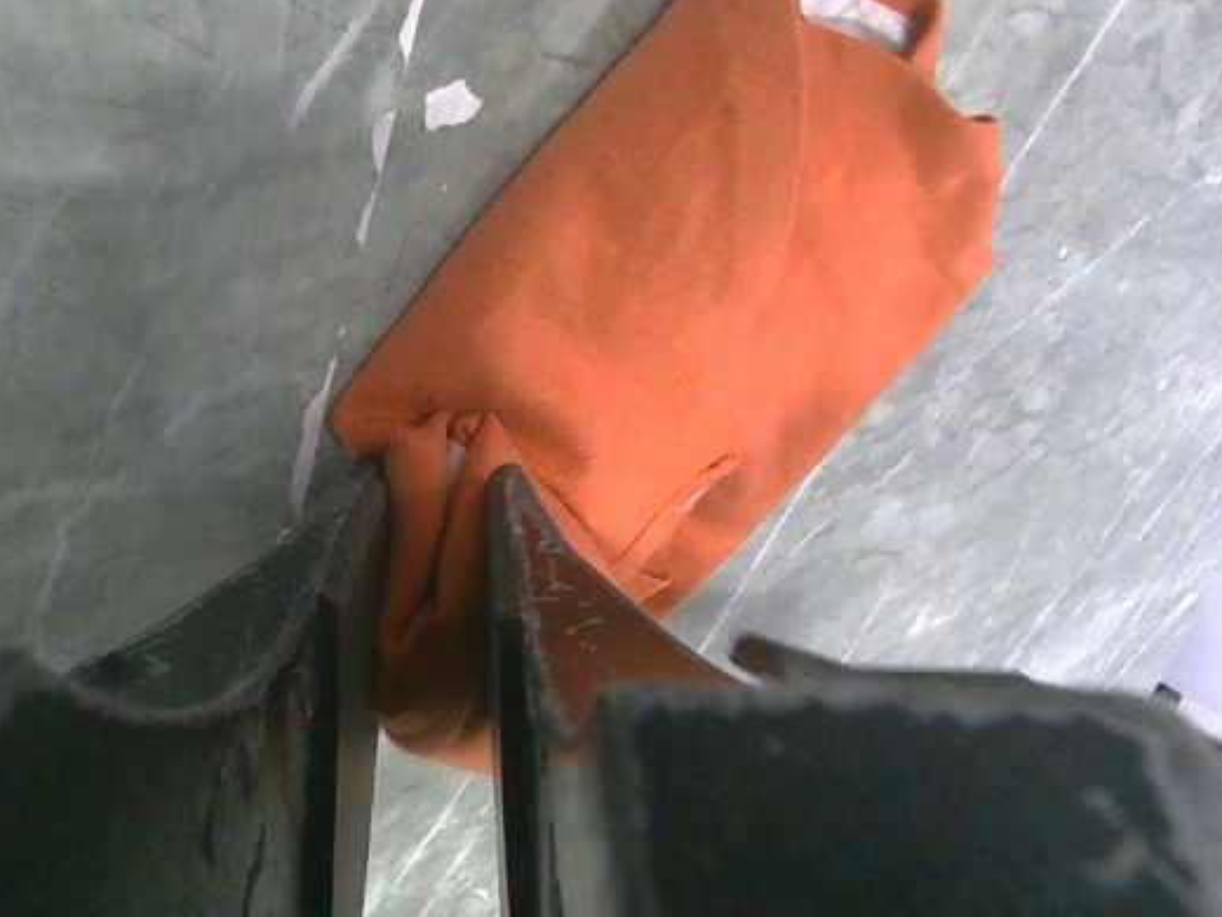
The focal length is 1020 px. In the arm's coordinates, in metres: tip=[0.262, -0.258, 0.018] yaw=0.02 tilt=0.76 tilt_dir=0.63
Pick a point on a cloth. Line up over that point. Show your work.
Cloth: at (687, 283)
Going straight down, the gripper lands at: (407, 452)
Error right in the image ≈ 0.038 m
Error up in the image ≈ 0.024 m
Image right, in the arm's axes = (cos(yaw), sin(yaw)) = (cos(0.02), sin(0.02)) = (1.000, 0.020)
Image up, in the arm's axes = (-sin(yaw), cos(yaw)) = (-0.020, 1.000)
Move = error right × image right + error up × image up = 0.038 × (1.000, 0.020) + 0.024 × (-0.020, 1.000) = (0.038, 0.025) m
Target = tip + move = (0.262, -0.258) + (0.038, 0.025) = (0.300, -0.233) m
Distance to move = √(0.038² + 0.025²) = 0.045 m
Lined up to begin with (within 0.02 m)? 0.045 ≥ 0.02, so no
